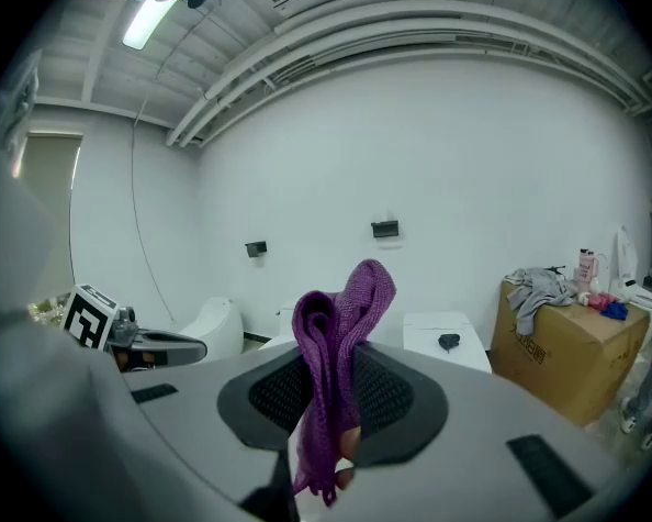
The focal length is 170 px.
> Which is more close to camera, point (456,356) or point (434,347)?
Point (456,356), by the look of it.
> Which of these is closer to the viewer: point (419,341) or point (283,202)?
That's point (419,341).
> I need to know: is point (212,322) over 2000mm from the camera?
No
> How much distance separates the camera from point (260,115)? No need to be exact.
Estimated at 1264mm.
> Quick one: depth of point (470,271)? No need to be exact.
Estimated at 852mm.
> How far is point (419,341) away from point (470,271)? No need to be exact.
The distance is about 601mm.
